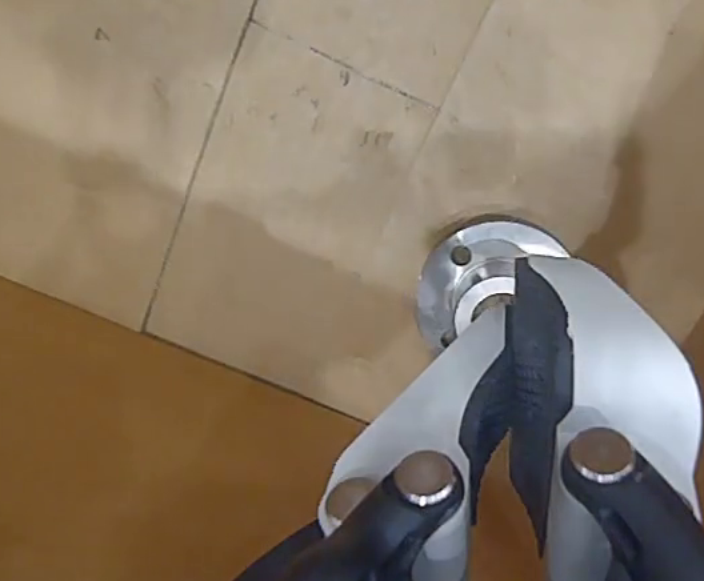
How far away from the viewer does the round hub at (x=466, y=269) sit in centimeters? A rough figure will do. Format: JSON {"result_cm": 20}
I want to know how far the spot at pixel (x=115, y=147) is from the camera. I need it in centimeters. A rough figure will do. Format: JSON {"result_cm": 22}
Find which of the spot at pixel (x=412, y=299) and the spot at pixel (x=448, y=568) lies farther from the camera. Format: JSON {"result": "spot at pixel (x=412, y=299)"}
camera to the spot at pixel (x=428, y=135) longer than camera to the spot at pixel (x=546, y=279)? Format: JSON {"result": true}
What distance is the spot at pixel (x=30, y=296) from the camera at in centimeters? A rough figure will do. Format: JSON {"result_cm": 24}
